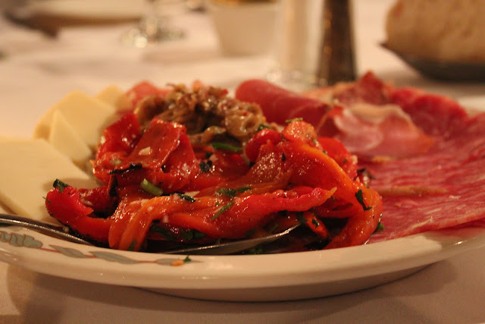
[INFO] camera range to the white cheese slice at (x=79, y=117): 40.8 centimetres
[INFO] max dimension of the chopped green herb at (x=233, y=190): 1.4 centimetres
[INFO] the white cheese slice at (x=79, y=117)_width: 4.1 centimetres
